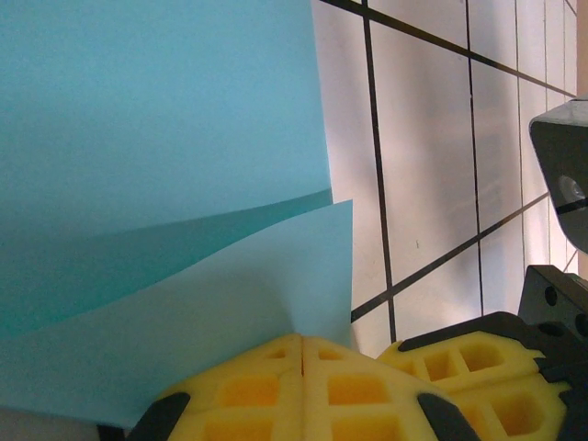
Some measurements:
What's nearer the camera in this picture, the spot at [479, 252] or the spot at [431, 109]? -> spot at [431, 109]
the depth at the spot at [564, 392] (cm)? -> 8
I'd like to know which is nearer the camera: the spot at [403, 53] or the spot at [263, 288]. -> spot at [263, 288]
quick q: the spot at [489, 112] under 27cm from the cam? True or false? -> True.
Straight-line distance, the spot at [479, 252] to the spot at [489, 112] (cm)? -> 8
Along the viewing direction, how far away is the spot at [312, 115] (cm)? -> 10
